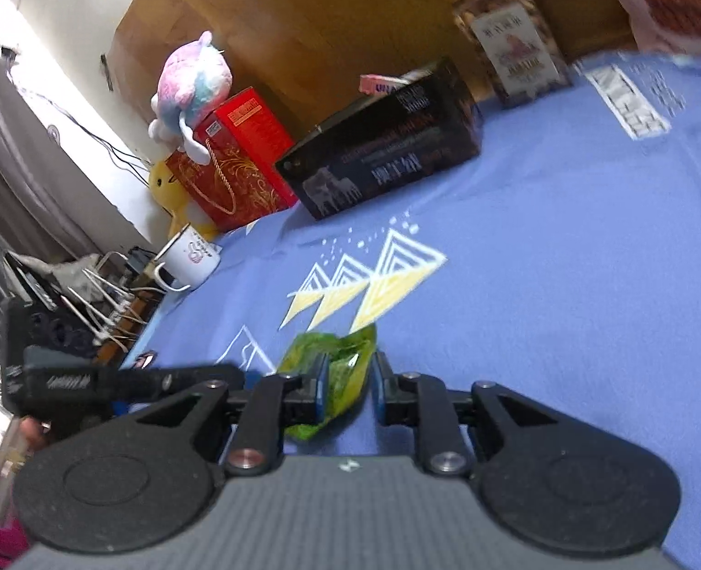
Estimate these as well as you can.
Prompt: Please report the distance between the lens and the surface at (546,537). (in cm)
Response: 3.4 cm

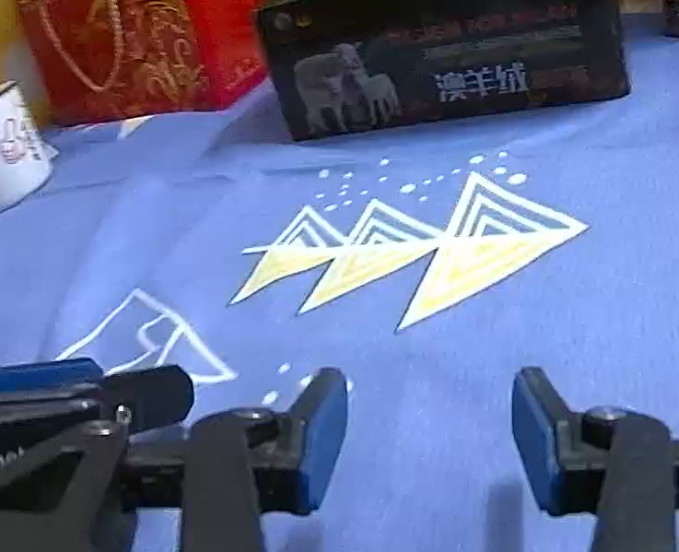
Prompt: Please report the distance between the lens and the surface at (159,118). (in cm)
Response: 52.8 cm

